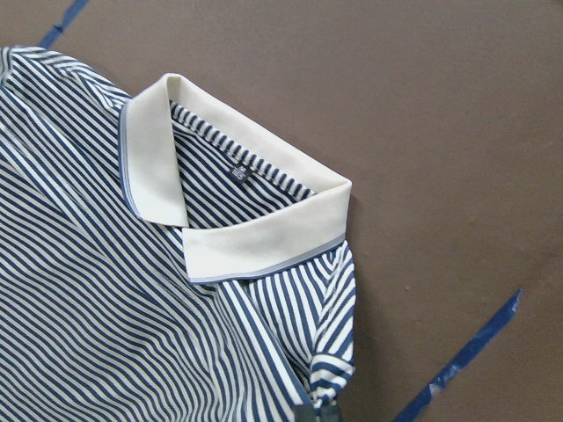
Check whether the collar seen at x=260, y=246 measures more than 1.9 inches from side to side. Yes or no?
yes
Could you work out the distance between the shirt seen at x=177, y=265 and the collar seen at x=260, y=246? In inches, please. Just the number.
2.5
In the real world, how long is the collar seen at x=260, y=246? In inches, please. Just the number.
6.5
